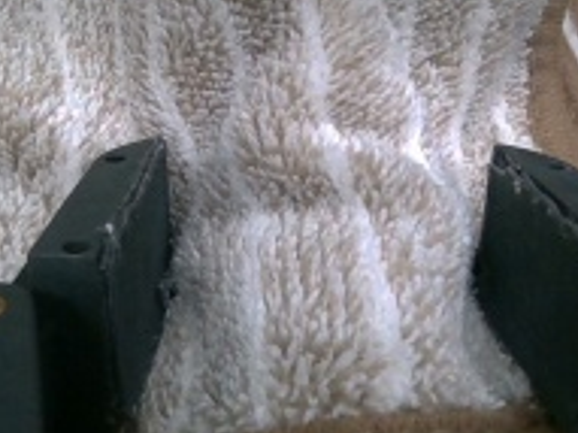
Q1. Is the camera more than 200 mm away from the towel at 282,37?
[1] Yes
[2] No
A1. 2

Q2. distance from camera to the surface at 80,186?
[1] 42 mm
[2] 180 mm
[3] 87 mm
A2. 3

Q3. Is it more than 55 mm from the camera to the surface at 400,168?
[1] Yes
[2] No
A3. 1

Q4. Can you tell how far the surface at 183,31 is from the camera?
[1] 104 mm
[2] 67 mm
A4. 1

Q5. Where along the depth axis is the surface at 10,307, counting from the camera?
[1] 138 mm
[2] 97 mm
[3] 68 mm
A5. 3

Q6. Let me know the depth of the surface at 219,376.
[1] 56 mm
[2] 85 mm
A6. 2

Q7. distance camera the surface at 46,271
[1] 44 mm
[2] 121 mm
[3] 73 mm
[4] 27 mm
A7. 3

